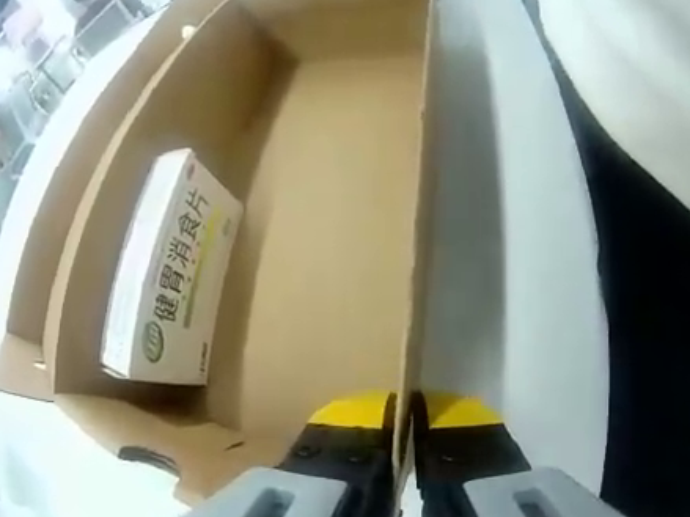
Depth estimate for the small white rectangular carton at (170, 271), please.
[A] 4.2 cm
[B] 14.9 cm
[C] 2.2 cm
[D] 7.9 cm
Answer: [B]
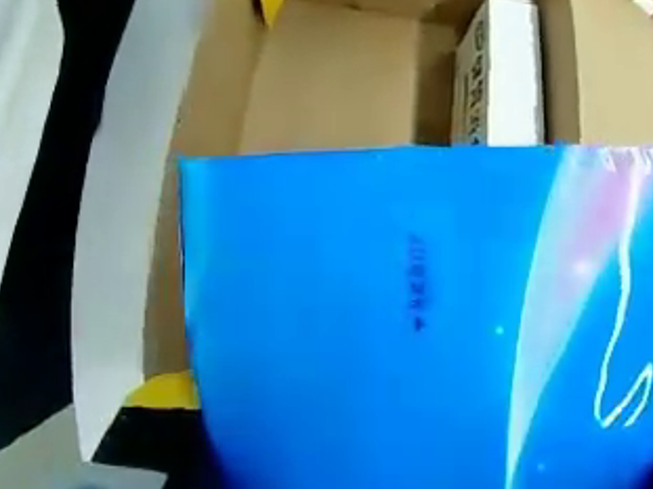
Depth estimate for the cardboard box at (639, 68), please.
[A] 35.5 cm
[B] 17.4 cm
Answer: [B]
